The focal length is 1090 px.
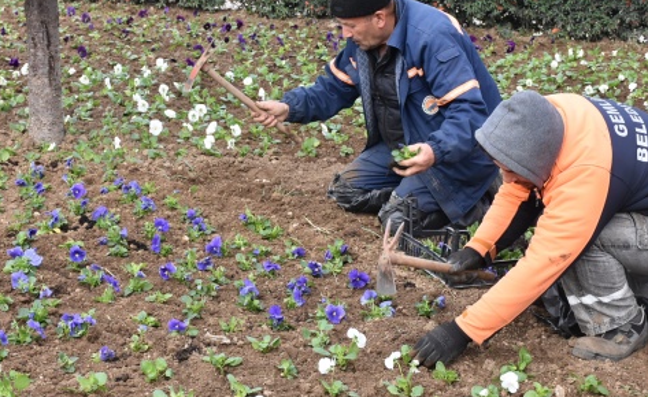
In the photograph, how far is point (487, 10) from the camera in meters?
8.42

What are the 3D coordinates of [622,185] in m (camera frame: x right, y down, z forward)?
(1.00, -0.04, 3.68)

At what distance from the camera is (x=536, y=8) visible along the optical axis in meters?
8.37

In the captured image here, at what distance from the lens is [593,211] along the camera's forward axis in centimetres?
361

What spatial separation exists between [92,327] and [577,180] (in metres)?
1.78

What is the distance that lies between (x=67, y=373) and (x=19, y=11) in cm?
535

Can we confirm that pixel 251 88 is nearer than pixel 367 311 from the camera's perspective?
No

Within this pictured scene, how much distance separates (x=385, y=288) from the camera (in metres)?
4.12

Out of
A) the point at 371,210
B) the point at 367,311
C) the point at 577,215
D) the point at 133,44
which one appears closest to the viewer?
the point at 577,215

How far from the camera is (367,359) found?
3850 millimetres

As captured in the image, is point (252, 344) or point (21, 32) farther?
point (21, 32)

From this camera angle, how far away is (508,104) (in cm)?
368

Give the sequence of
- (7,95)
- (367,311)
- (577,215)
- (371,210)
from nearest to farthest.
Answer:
1. (577,215)
2. (367,311)
3. (371,210)
4. (7,95)

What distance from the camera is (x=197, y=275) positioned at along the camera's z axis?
14.7 ft

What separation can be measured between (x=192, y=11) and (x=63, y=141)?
3158 mm

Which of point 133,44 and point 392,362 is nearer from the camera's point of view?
point 392,362

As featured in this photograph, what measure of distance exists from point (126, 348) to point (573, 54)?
4.94m

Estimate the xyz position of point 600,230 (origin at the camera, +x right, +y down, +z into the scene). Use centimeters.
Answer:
(94, 11, 372)

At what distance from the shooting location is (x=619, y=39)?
8.34 metres

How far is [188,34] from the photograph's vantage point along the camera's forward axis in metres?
7.89

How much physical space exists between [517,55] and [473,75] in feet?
10.5

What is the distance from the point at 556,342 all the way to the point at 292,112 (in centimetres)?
184

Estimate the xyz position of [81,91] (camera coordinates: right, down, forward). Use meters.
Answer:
(-1.50, -0.66, 6.70)
